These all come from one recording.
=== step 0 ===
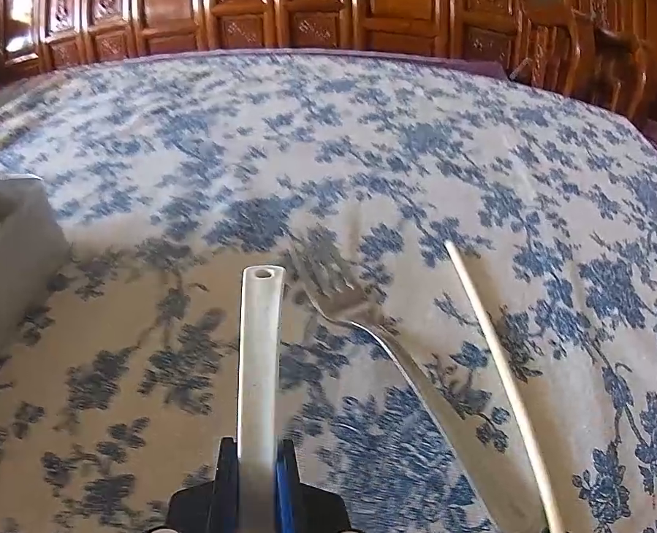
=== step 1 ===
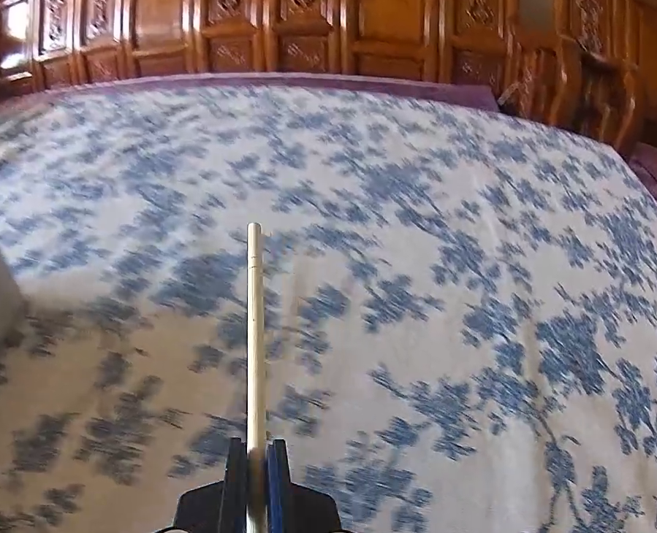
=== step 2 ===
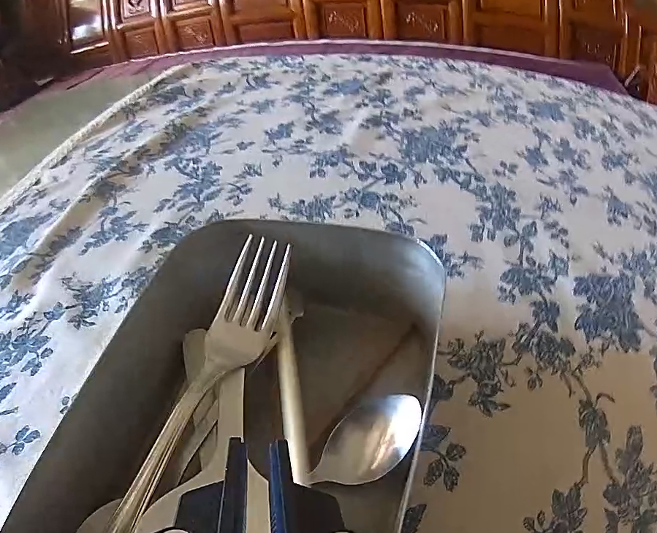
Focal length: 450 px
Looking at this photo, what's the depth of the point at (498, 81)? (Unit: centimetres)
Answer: 51.7 cm
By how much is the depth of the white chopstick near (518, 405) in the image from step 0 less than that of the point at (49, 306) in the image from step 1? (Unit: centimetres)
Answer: 7.8 cm
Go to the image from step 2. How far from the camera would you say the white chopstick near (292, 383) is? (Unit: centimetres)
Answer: 18.2 cm
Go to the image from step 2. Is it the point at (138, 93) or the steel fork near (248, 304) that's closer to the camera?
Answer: The steel fork near (248, 304)
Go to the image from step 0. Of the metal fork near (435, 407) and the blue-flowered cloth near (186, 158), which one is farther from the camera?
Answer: The blue-flowered cloth
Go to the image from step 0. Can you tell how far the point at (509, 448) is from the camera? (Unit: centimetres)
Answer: 16.2 cm
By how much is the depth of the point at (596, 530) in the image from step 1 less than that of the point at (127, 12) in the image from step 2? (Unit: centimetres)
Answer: 115.5 cm
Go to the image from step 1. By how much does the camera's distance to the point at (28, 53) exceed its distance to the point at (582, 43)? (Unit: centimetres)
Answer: 33.3 cm
